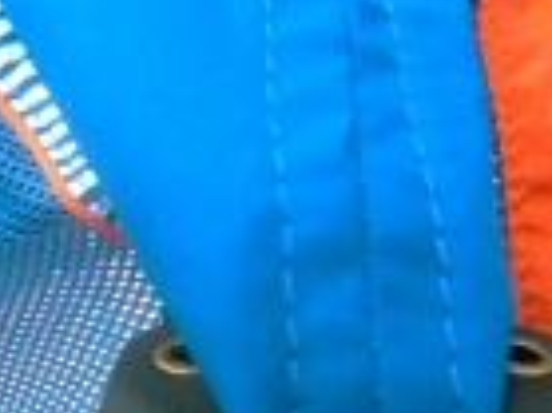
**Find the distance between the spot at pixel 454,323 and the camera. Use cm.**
Approx. 7.1 cm

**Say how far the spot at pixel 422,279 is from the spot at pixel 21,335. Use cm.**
Approx. 6.9 cm

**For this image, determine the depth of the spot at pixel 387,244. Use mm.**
Approx. 72 mm

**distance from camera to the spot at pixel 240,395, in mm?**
Approx. 70 mm

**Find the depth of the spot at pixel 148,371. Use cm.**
Approx. 7.8 cm

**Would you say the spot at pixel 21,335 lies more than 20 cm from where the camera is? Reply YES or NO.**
NO

